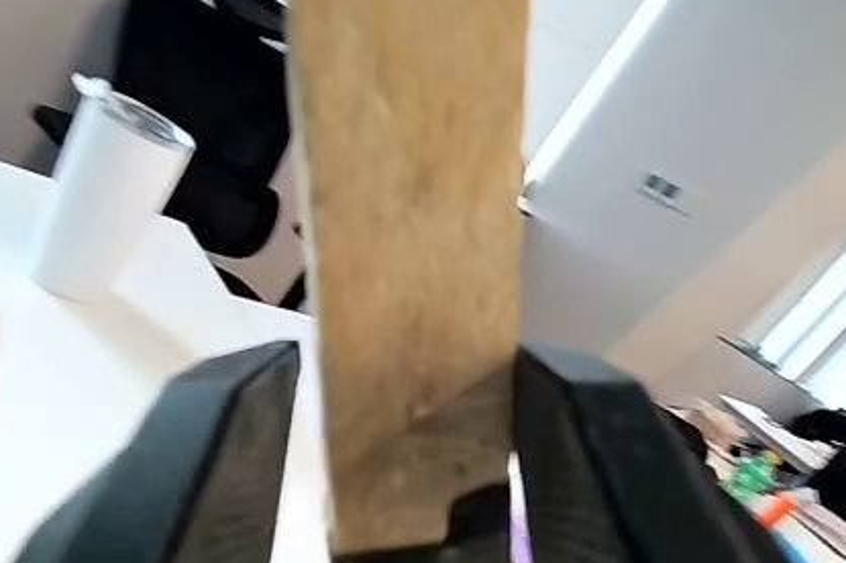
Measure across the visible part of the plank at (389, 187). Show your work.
Real size ≈ 2.9 cm
Opposite edges: (308, 187), (518, 187)
Size in pixels = 518 − 308 = 210 px
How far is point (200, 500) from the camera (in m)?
0.06
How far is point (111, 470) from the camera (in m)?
0.07
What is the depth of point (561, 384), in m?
0.08
